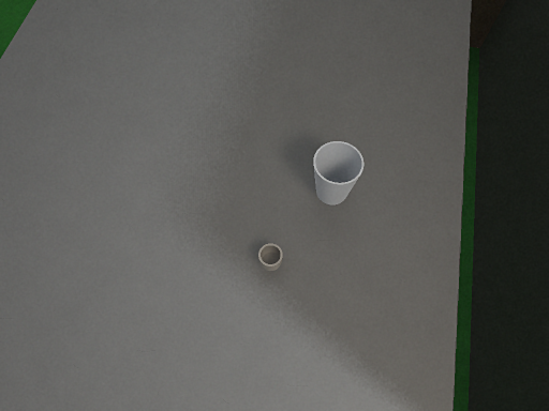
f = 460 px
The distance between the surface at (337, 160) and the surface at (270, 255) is 19.3 cm.
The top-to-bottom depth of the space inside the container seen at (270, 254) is 2.8 cm.
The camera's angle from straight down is 25 deg.
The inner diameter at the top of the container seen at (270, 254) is 3.1 cm.
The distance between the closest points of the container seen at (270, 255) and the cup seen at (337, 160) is 11.6 cm.
